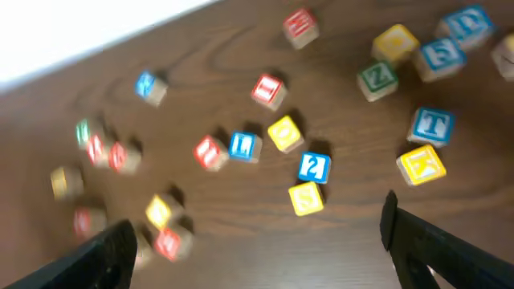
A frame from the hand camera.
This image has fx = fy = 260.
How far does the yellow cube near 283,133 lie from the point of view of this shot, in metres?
0.301 m
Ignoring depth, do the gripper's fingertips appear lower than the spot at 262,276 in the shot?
No
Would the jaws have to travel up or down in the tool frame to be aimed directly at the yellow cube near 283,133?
Down
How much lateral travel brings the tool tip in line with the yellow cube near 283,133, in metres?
Right: 0.032 m
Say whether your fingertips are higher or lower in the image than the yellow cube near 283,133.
Lower
